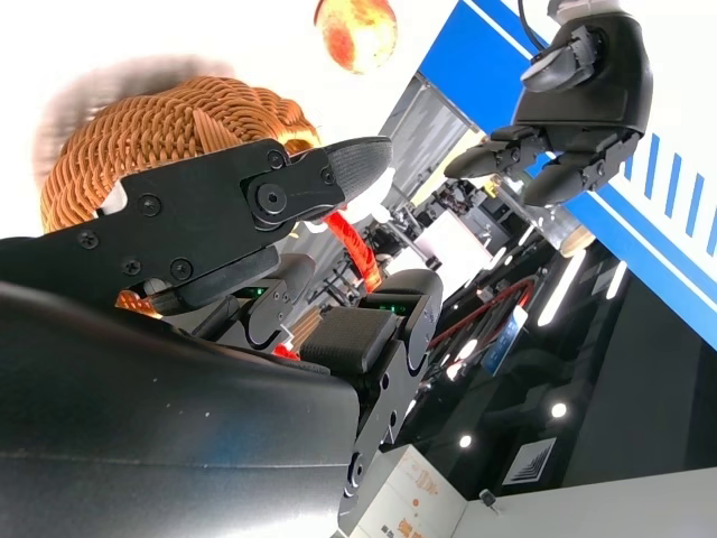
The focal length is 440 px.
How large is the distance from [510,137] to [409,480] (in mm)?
3044

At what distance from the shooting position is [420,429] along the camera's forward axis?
14.499 ft

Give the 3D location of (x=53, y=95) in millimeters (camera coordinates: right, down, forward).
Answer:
(-166, -95, 235)

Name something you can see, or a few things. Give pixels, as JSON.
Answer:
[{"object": "red-yellow fruit", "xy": [355, 30]}]

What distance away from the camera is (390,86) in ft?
2.220

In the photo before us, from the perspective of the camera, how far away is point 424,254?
191.3cm

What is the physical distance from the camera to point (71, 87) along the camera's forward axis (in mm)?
240

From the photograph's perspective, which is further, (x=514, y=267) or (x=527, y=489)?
(x=514, y=267)

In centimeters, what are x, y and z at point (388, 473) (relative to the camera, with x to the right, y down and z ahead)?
(17.5, 132.5, 289.8)

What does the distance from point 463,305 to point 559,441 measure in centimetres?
284.1

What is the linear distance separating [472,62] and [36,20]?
46.42 inches

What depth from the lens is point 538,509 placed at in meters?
2.587

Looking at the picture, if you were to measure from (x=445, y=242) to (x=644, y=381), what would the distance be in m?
2.063

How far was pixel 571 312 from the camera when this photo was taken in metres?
4.212

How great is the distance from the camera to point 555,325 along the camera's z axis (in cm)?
423.8

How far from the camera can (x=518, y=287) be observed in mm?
4983

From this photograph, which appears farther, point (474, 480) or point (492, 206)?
point (492, 206)

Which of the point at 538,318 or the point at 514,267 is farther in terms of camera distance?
the point at 514,267
